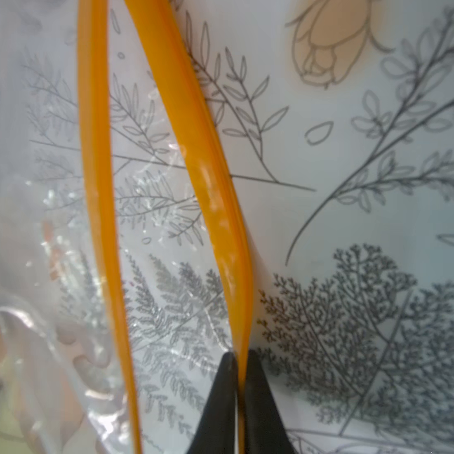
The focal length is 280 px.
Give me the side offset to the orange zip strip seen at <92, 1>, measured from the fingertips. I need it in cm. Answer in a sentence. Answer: The horizontal offset in the image from the tool tip to the orange zip strip seen at <92, 1> is 4.8 centimetres to the left.
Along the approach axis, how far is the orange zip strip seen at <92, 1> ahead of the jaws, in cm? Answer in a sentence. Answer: Ignoring sideways offset, the orange zip strip seen at <92, 1> is ahead of the fingertips along the tool axis by 4.7 centimetres.
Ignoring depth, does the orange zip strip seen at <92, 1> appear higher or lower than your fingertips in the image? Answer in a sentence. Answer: In the image, the orange zip strip seen at <92, 1> appears higher than the fingertips.
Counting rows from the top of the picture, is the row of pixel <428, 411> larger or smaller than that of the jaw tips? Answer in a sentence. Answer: The row number is larger for pixel <428, 411>.
